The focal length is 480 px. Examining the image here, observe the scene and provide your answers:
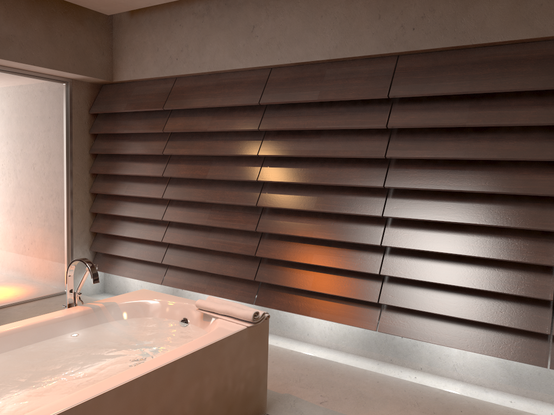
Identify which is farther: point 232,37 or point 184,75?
point 184,75

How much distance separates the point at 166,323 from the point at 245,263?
1288 millimetres

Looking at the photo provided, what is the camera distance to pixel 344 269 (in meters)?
3.25

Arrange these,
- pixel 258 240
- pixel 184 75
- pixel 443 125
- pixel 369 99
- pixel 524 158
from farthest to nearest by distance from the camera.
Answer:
pixel 184 75
pixel 258 240
pixel 369 99
pixel 443 125
pixel 524 158

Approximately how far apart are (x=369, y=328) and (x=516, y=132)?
1506 millimetres

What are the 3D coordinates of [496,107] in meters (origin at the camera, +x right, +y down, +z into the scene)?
(1.25, -0.57, 2.74)

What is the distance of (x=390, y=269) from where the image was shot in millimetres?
3087

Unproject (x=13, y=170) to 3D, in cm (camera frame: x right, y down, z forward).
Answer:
(-222, -31, 404)

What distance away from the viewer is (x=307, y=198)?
11.2ft

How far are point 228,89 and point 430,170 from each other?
66.9 inches

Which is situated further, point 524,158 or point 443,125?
point 443,125

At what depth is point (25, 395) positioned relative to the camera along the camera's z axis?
1701 millimetres

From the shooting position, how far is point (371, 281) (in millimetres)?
3210

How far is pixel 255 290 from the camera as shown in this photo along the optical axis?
12.2 ft

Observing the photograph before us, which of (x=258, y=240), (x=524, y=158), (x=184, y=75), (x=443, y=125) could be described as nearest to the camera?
(x=524, y=158)

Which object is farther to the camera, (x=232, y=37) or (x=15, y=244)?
(x=15, y=244)

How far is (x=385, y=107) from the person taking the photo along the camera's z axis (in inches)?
122

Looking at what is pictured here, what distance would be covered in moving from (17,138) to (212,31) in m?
1.88

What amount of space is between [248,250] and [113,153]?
5.63ft

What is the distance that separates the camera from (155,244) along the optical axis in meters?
4.30

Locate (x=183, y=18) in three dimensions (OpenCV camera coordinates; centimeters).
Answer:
(-77, -157, 398)

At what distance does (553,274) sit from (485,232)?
1.35ft

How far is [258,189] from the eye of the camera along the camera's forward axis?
366 centimetres
